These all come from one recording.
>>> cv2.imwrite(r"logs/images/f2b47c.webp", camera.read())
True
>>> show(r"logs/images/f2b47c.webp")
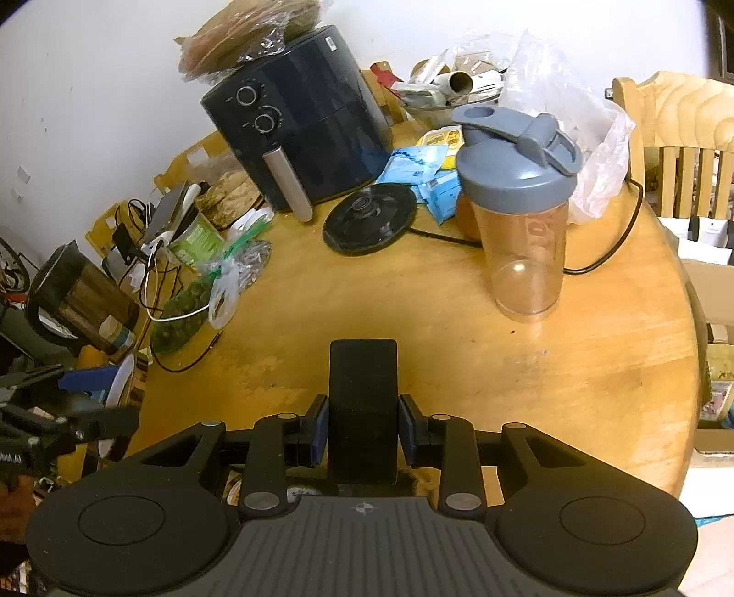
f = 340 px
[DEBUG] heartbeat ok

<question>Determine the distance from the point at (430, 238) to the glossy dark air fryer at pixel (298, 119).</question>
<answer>About 27.3 cm</answer>
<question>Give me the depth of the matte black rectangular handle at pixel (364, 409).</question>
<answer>About 13.4 cm</answer>
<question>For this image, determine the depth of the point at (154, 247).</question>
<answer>About 51.5 cm</answer>
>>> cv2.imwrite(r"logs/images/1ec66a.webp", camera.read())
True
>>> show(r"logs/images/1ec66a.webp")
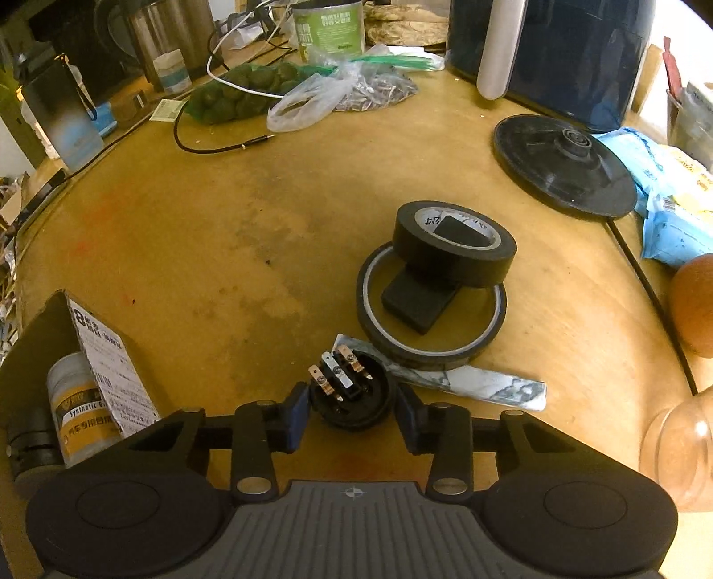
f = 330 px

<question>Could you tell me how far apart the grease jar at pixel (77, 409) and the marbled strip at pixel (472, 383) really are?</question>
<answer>About 20.3 cm</answer>
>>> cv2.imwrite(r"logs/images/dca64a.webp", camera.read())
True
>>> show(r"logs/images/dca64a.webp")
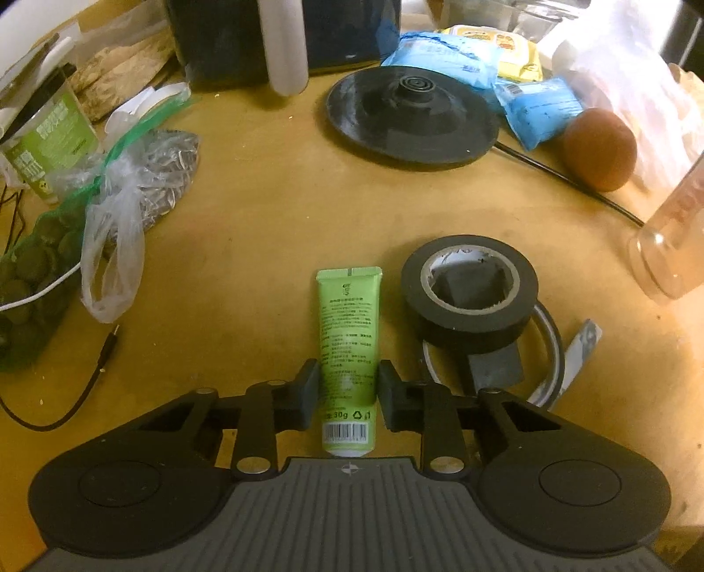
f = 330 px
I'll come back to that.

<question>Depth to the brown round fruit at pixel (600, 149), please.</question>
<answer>About 19.7 cm</answer>
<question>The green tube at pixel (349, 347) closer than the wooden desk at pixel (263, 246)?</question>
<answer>Yes</answer>
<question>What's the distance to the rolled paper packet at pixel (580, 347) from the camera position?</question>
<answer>About 16.6 cm</answer>
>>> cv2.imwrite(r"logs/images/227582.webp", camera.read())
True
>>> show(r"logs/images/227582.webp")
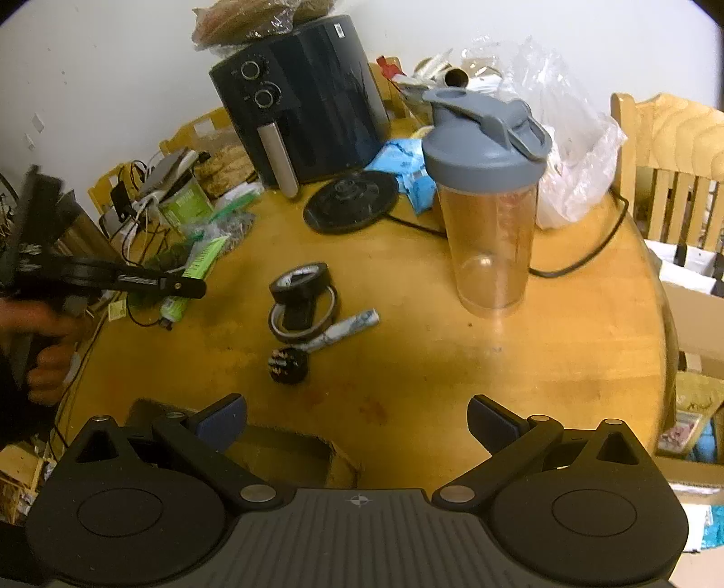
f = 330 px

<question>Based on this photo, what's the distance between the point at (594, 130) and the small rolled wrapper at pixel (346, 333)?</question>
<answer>About 40.0 cm</answer>
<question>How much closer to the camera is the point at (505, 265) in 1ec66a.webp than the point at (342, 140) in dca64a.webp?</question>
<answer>8.2 cm</answer>
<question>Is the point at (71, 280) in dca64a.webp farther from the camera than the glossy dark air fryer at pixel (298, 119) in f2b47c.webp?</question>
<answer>No</answer>
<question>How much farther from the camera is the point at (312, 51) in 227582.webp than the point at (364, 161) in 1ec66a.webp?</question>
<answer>13.0 cm</answer>
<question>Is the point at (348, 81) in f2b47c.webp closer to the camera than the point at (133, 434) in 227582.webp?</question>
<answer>No</answer>
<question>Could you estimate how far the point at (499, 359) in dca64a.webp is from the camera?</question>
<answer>About 15.7 cm</answer>
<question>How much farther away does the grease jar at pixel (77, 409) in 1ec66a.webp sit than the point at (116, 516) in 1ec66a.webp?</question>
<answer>About 7.9 cm</answer>
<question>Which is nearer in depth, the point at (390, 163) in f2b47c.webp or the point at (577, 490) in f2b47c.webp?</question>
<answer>The point at (577, 490) in f2b47c.webp</answer>
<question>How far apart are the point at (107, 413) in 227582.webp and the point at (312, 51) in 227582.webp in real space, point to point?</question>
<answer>About 63.8 cm</answer>
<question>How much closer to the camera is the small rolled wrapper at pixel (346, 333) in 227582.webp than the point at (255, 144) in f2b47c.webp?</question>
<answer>13.4 cm</answer>
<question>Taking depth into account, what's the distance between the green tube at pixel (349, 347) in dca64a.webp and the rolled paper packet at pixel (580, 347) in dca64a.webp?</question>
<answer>About 14.7 cm</answer>
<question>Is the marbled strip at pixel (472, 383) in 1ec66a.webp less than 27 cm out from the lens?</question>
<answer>Yes</answer>
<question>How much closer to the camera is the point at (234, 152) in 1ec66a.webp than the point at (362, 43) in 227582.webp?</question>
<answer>32.1 cm</answer>
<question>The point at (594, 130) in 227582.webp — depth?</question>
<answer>About 30.0 cm</answer>
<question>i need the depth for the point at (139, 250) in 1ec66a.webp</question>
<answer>About 24.4 cm</answer>
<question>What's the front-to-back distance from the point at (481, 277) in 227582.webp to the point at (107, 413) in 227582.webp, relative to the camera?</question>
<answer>About 12.4 cm</answer>
